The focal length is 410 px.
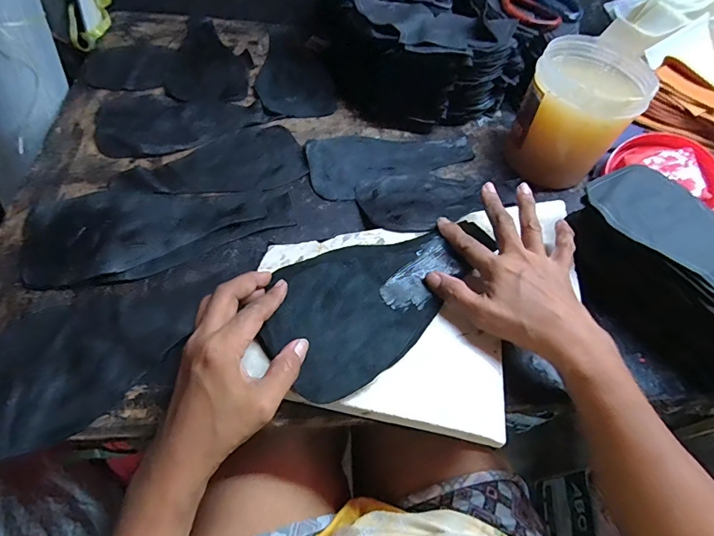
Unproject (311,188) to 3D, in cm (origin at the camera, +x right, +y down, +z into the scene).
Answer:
(-5.1, -8.9, 45.8)

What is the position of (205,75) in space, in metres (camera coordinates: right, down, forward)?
(-0.202, -0.256, 0.545)

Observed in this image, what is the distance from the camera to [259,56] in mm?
595

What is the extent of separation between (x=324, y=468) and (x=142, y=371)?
0.187 metres

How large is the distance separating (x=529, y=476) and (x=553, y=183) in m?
0.856

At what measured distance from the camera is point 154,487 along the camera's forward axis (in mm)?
247

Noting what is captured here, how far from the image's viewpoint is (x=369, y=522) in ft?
1.081

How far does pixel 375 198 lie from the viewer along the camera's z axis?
0.455 m

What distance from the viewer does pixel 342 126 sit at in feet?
1.733

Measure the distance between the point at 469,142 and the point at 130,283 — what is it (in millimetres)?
431

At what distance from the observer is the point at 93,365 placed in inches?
12.42

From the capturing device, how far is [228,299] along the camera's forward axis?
0.305 m

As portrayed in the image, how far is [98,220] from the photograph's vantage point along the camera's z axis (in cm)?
39.1

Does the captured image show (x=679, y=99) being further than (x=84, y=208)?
Yes

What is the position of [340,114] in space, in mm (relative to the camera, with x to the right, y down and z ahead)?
(-21, -202, 539)

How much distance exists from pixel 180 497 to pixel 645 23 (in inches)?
34.34

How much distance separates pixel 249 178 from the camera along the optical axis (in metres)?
0.449

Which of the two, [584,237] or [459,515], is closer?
[459,515]

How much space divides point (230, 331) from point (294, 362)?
0.050 metres

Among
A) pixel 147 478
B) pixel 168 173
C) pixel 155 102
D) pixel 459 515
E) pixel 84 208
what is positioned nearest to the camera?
pixel 147 478

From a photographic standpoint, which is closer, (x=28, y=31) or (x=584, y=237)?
(x=584, y=237)

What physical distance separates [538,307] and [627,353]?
5.55 inches

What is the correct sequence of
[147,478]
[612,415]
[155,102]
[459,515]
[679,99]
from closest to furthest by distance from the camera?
[147,478], [612,415], [459,515], [155,102], [679,99]
